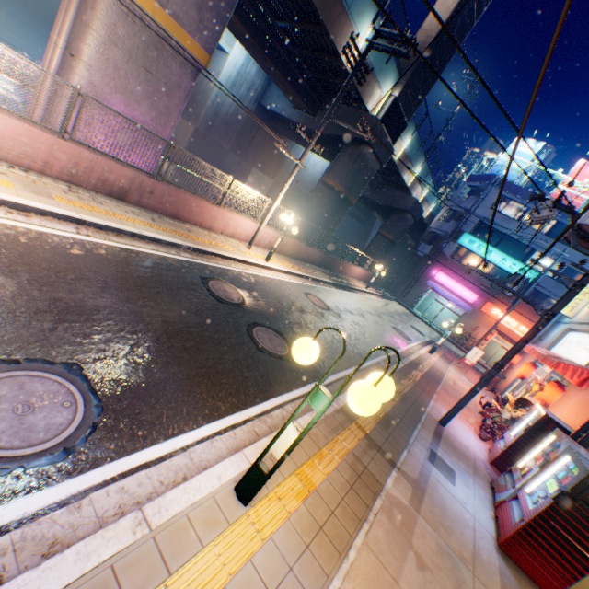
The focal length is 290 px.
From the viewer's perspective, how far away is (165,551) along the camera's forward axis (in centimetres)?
253

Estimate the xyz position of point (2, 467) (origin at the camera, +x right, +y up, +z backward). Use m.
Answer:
(-2.52, -1.50, -2.54)

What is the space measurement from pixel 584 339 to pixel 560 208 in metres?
9.43

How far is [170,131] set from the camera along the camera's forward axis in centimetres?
1020

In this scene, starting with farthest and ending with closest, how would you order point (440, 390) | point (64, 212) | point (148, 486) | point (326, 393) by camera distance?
point (440, 390), point (64, 212), point (148, 486), point (326, 393)

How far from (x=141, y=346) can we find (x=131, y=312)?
88 centimetres

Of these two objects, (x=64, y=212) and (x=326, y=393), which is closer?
(x=326, y=393)

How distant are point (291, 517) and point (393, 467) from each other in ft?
9.28

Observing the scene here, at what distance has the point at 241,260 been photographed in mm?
11242

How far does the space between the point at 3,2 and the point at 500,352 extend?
70.8 meters

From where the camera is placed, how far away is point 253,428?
4.58 metres

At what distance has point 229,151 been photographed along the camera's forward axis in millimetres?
22844

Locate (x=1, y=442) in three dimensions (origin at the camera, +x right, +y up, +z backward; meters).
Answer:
(-2.67, -1.35, -2.69)

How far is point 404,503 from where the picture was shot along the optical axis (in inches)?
190

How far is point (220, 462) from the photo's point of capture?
3537 mm

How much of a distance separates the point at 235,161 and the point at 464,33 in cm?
1693

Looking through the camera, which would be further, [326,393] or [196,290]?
[196,290]

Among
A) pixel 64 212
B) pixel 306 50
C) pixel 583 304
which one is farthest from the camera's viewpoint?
pixel 583 304

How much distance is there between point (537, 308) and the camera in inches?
306

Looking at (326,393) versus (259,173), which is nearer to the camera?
(326,393)

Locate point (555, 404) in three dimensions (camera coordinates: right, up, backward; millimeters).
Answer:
(8963, -3778, -10117)

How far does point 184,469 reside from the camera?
11.2 ft

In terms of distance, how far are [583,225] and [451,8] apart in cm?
1685
